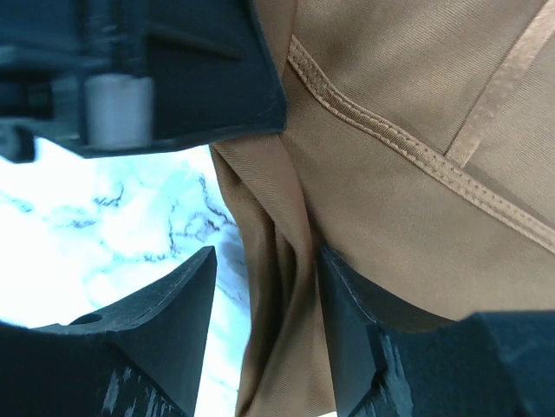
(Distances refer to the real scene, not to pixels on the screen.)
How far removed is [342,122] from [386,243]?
0.06 metres

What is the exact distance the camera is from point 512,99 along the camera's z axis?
0.13 m

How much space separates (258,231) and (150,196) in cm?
5.7

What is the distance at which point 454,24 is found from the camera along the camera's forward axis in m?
0.12

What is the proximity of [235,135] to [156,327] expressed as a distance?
6.1 centimetres

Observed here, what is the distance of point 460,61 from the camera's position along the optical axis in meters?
0.13

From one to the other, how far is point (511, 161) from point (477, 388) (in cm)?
12.5

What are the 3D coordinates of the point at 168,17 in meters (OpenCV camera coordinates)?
(-0.026, -0.045, 0.078)

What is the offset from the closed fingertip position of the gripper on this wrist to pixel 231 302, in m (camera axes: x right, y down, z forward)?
(-0.018, 0.026, 0.021)

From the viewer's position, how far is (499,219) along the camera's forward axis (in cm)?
13.8

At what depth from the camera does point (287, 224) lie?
139mm

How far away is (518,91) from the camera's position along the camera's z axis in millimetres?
126

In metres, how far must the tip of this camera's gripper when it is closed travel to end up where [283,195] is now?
0.03

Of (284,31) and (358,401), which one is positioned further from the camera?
(284,31)

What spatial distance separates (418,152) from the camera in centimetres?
13.7

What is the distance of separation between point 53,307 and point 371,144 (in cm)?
19.1

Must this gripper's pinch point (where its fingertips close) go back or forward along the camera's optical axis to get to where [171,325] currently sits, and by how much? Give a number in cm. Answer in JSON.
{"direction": "back", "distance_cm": 6.0}

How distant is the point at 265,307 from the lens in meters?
0.15

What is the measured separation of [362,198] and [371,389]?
9.2 cm

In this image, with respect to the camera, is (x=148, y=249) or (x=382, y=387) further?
(x=148, y=249)

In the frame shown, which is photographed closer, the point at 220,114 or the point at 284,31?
the point at 220,114

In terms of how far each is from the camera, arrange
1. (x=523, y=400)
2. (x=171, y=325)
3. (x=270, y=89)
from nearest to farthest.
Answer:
(x=523, y=400) → (x=171, y=325) → (x=270, y=89)

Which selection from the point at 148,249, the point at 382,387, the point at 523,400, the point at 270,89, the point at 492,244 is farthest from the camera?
the point at 148,249

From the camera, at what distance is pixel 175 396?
3.60 inches

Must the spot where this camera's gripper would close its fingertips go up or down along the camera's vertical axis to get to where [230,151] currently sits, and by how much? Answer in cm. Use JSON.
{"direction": "up", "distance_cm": 4.2}

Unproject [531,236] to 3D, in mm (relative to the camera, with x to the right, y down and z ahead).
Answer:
(103, 11, 138)

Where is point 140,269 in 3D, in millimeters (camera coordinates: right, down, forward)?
(-71, 30, 173)
